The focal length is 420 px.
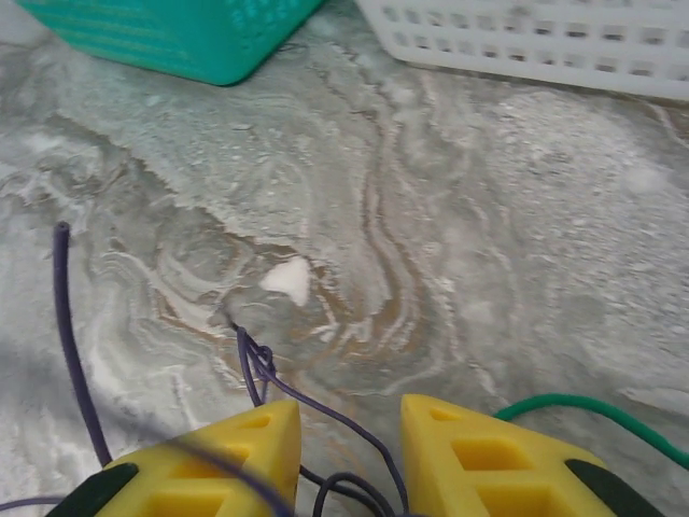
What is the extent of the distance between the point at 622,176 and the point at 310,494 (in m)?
0.143

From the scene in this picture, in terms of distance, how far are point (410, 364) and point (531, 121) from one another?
0.362ft

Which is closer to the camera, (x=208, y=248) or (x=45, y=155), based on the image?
(x=208, y=248)

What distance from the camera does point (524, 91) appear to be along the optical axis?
0.581 feet

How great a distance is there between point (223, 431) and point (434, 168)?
0.128 m

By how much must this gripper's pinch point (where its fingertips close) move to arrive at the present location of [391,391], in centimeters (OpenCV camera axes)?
(1.2, 0.4, 3.2)

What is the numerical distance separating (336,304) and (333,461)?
1.97 inches

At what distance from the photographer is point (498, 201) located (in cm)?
15.1

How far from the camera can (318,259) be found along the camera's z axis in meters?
0.159

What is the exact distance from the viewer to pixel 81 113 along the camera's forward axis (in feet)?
0.913

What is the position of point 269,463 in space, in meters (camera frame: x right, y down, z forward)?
(-0.012, 0.032, 0.065)

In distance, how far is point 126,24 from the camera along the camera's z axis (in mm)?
221

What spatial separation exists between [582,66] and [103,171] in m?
0.236

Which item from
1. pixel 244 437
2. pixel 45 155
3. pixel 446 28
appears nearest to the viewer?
pixel 244 437

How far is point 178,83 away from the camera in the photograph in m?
0.264

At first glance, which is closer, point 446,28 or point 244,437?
point 244,437

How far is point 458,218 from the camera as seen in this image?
152 millimetres

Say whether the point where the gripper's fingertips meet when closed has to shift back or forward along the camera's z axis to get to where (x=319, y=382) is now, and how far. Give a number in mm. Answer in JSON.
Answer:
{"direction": "forward", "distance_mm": 39}

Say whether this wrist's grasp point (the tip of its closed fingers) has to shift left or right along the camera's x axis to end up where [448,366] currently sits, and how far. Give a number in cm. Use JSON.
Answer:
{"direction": "right", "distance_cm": 2.9}

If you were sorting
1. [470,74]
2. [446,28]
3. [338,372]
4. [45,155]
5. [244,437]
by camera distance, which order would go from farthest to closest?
[45,155]
[470,74]
[446,28]
[338,372]
[244,437]

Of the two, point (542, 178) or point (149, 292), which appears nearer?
point (542, 178)

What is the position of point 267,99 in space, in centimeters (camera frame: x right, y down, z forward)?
(-4.2, -8.6, 22.7)

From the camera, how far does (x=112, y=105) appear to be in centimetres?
27.2

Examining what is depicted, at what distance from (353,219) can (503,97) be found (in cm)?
8.5

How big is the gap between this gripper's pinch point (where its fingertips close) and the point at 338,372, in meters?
0.040

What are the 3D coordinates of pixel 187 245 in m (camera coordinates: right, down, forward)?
(-0.069, -0.006, 0.183)

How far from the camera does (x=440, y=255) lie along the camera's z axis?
14.6cm
